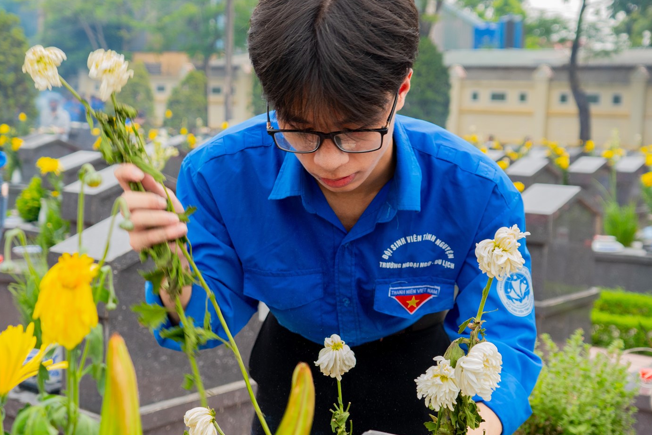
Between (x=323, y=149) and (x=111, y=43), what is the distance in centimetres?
2591

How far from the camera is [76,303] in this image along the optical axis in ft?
1.78

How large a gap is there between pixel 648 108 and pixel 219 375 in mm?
26755

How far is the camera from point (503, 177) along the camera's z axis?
5.58 ft

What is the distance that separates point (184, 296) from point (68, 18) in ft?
86.5

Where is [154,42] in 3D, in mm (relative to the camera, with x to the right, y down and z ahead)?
(-5255, -5383, 26359)

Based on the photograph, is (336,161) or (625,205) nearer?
(336,161)

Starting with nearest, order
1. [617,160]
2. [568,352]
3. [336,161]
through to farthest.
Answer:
[336,161]
[568,352]
[617,160]

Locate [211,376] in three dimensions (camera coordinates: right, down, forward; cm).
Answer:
(-46, 64, 338)

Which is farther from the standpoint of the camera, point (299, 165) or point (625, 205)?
point (625, 205)

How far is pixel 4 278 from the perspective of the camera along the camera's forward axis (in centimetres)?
603

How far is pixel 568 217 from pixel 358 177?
3856 millimetres

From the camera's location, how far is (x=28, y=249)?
5.05 m

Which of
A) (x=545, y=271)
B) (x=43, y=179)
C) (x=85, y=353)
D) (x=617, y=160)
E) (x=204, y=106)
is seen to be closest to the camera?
(x=85, y=353)

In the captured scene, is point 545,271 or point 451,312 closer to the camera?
point 451,312

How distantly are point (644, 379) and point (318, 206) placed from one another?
1.37m

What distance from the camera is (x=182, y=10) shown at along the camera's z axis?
2552 centimetres

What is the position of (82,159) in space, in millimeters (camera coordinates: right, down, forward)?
(-2133, -508, 7503)

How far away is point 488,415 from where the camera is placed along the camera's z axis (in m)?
1.32

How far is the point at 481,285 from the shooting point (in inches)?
60.2

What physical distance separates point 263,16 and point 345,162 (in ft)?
0.86

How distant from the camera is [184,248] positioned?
829 mm

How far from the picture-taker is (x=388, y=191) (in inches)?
66.0
